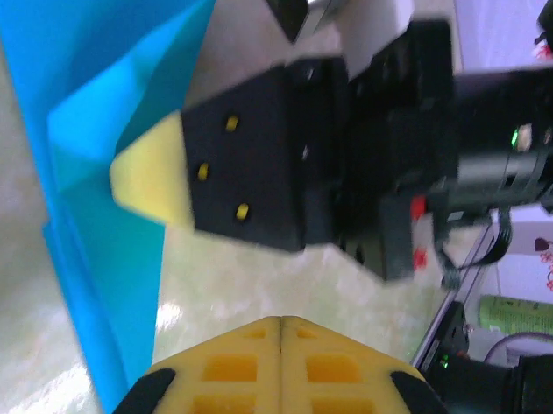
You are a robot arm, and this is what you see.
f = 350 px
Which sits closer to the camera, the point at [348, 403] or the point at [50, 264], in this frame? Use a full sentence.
Between the point at [348, 403] and the point at [50, 264], the one that comes first in depth is the point at [348, 403].
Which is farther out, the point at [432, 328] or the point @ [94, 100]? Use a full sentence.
As for the point at [432, 328] and the point @ [94, 100], the farther away is the point at [432, 328].
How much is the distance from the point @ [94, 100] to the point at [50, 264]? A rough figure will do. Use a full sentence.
The point @ [94, 100] and the point at [50, 264] sit about 6 centimetres from each other.
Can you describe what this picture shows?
A black robot arm with a pale yellow fingertip reaches towards folded blue material on a shiny, light-coloured surface, while a pair of yellow gripper fingers shows at the bottom edge.
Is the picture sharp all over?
No, it looks soft and somewhat blurry, especially in the background.
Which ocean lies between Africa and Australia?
The Indian Ocean lies between Africa and Australia.
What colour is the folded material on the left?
It is bright blue.
